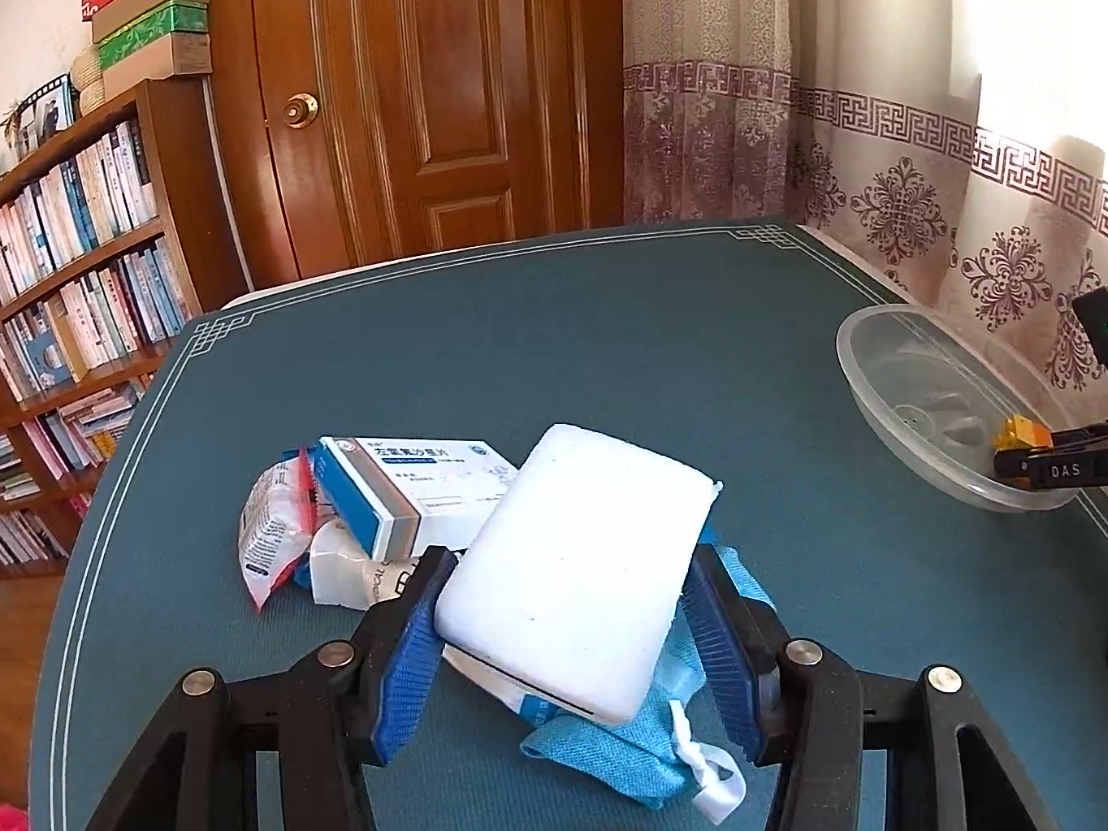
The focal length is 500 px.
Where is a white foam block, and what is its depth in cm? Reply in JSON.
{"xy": [568, 585], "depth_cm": 9.6}
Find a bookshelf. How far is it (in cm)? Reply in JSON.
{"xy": [193, 226], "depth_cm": 65.9}
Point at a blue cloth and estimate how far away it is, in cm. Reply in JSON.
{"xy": [631, 757], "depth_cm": 13.6}
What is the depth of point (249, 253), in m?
0.867
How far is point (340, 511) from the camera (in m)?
0.183
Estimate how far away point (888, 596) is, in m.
0.207
